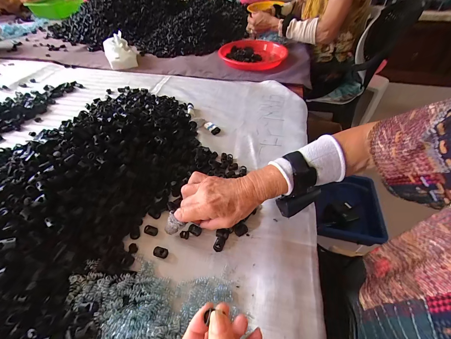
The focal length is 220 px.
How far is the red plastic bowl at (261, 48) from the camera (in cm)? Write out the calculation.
Edges: (218, 55), (288, 55)
Real span: about 24.0 cm
Span in pixels = 288 - 218 = 70 px
Depth = focal length * real span / span in pixels = 220 * 24.0 / 70 = 75.4 cm
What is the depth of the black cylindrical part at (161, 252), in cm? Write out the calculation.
Edges: (153, 250), (168, 255)
Real span: about 2.3 cm
Span in pixels = sqrt((168 - 153)^2 + (255 - 250)^2) = 16 px
Depth = focal length * real span / span in pixels = 220 * 2.3 / 16 = 31.6 cm
